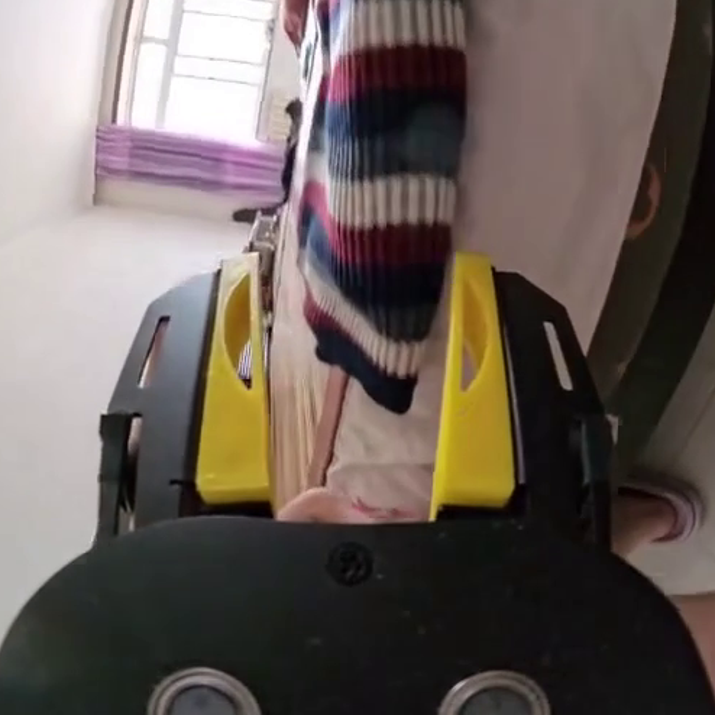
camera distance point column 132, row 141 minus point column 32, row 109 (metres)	1.43
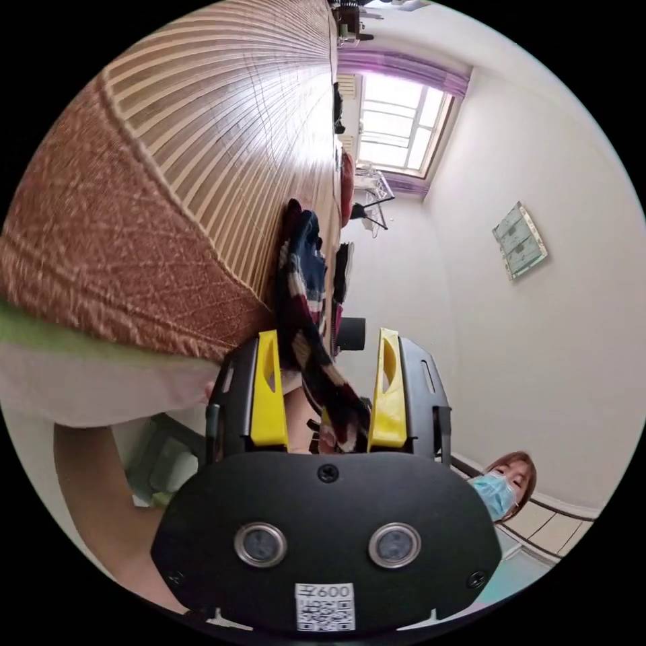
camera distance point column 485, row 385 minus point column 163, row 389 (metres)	2.73
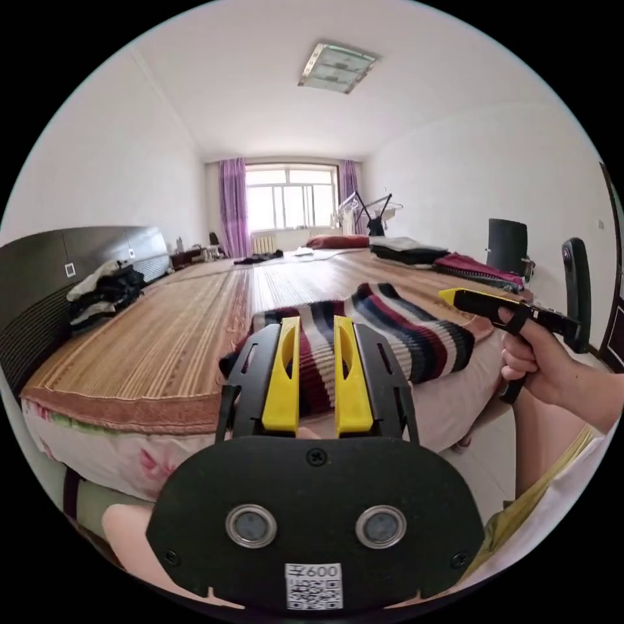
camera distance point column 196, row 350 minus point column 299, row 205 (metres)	-4.69
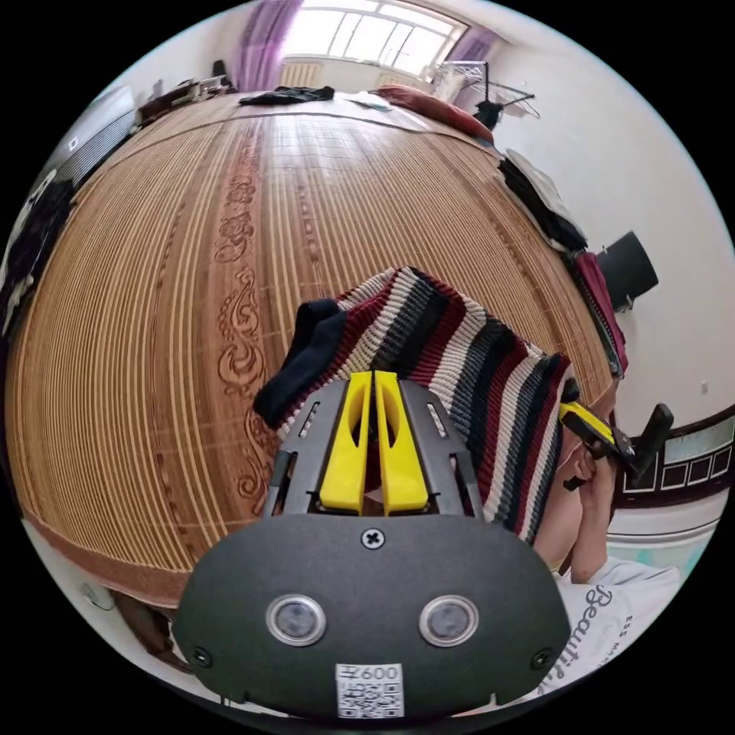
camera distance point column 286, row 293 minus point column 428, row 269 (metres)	-0.08
